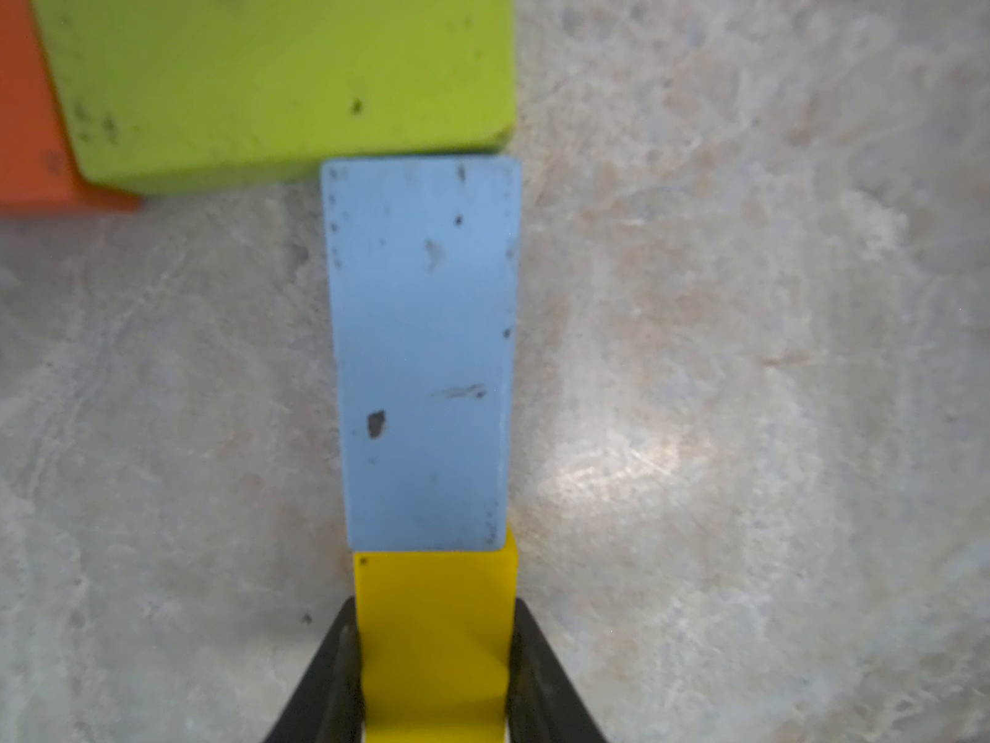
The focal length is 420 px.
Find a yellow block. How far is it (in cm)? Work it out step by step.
Location: (432, 675)
Opposite edges: (359, 636), (512, 636)
Size in pixels = 512 - 359 = 153 px
Physical size: about 2.9 cm
Distance = focal length * physical size / size in pixels = 420 * 2.9 / 153 = 8.0 cm
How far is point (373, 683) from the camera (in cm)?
8.2
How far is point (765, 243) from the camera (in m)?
0.076
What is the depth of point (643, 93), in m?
0.069
